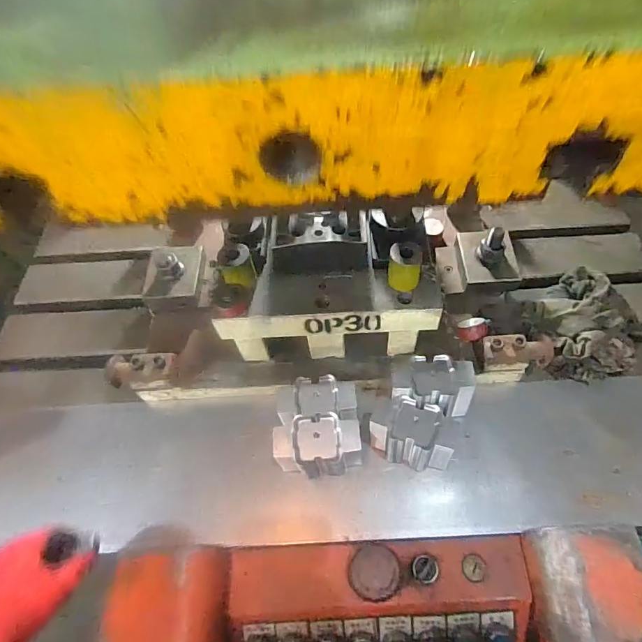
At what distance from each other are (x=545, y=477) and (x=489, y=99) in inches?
20.13

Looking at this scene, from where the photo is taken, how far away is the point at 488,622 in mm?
482

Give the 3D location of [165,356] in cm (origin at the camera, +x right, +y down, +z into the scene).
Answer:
(-21.4, 5.0, 61.4)

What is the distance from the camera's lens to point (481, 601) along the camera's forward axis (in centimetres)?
48.4

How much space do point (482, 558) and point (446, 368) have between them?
22.9cm

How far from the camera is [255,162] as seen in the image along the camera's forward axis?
0.229m

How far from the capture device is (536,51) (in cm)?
18.6

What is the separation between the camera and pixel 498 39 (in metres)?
0.192

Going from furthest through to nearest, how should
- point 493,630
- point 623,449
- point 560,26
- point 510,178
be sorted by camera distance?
point 623,449 → point 493,630 → point 510,178 → point 560,26

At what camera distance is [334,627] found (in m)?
0.493

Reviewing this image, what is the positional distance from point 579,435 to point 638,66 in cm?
50.9

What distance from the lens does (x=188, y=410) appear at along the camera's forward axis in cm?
62.7

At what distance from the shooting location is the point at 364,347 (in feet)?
2.084

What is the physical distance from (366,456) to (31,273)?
66.0 cm

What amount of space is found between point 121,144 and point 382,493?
48.0cm

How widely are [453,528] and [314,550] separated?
0.579 ft

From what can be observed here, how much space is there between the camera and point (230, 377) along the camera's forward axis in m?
0.624

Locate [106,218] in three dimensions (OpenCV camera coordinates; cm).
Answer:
(-12.1, -5.7, 25.7)

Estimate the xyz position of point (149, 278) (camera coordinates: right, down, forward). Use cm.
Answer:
(-26.3, -6.5, 69.4)

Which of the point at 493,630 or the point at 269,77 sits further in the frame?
the point at 493,630

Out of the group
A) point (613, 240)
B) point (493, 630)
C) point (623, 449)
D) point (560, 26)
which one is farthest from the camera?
point (613, 240)

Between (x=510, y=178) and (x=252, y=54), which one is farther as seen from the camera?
(x=510, y=178)

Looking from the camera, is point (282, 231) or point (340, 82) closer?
point (340, 82)
